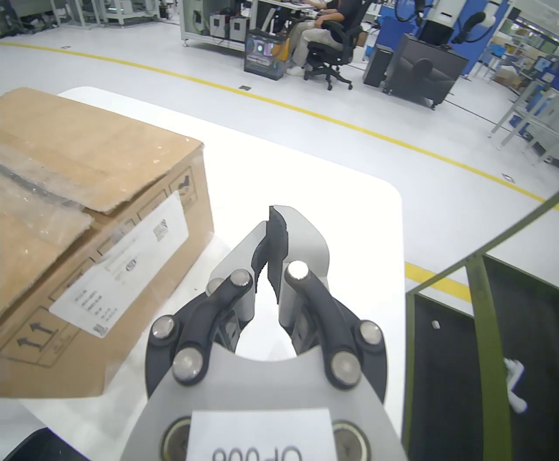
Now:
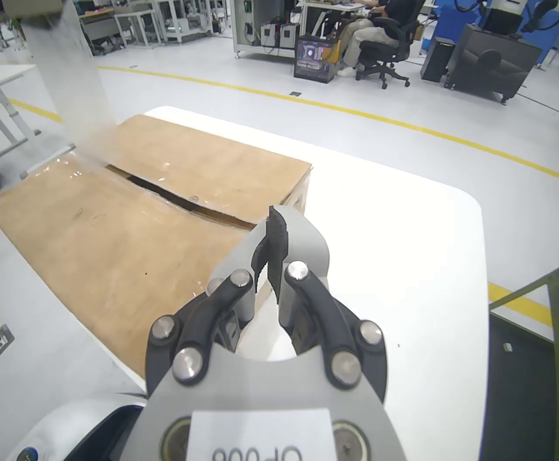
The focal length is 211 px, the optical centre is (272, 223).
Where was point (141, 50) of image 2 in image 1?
[77, 30]
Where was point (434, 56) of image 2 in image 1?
[374, 63]
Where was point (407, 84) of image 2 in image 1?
[350, 87]
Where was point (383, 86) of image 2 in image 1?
[329, 87]
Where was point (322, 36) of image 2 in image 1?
[271, 33]
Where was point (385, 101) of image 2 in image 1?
[330, 101]
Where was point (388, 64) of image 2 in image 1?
[334, 67]
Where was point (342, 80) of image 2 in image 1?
[291, 78]
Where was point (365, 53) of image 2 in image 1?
[312, 54]
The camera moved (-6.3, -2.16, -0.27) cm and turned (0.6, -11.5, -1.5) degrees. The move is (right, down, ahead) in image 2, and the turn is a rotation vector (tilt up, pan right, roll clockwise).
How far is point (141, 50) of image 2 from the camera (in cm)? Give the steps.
Same point in image 1: (77, 30)
Lens distortion: too large to triangulate
Estimated depth: about 350.5 cm
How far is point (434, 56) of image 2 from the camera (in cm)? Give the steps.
Same point in image 1: (374, 63)
Lens distortion: too large to triangulate
Estimated depth: about 237.5 cm
